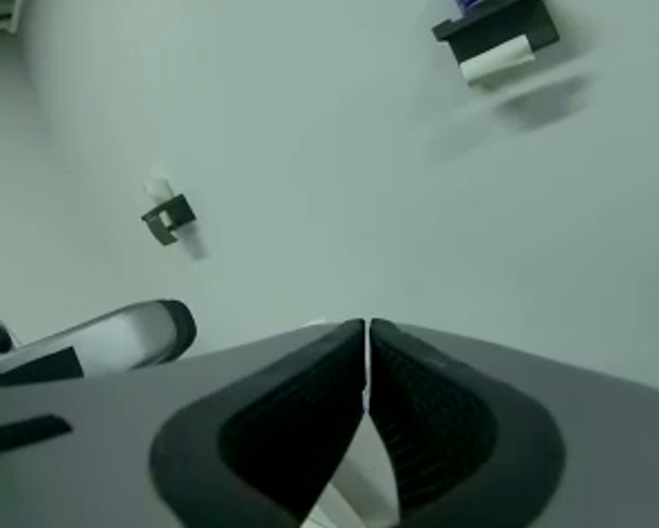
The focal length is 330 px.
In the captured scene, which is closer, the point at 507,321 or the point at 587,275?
the point at 587,275

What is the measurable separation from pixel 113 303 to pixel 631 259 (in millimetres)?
2335

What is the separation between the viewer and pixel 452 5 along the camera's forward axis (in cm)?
40.1

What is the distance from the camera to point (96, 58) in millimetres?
1019

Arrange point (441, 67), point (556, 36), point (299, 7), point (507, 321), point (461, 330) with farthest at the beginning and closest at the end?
point (461, 330)
point (507, 321)
point (299, 7)
point (441, 67)
point (556, 36)

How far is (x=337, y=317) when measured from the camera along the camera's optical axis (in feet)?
3.283

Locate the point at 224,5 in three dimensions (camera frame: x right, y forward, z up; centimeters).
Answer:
(-27.1, 61.3, 58.0)

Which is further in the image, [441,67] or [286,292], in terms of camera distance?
[286,292]

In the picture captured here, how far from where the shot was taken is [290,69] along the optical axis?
626 mm

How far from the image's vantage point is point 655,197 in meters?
0.410

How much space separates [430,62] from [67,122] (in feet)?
6.148

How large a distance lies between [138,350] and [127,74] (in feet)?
4.007

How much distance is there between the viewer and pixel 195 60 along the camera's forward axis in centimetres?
74.9

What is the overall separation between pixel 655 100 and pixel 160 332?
648 millimetres

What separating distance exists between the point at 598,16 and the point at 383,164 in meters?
0.471

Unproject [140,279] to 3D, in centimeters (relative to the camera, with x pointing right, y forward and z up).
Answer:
(-101.4, 176.7, -12.6)

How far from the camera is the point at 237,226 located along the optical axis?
101.3cm

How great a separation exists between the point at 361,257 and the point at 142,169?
921mm

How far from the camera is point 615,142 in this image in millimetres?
398

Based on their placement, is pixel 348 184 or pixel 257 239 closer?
pixel 348 184

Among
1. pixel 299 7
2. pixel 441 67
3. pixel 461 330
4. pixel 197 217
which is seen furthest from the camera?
pixel 197 217

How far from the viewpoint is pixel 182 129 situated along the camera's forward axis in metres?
0.922

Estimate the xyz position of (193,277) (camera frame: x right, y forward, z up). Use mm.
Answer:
(-546, 1362, -70)
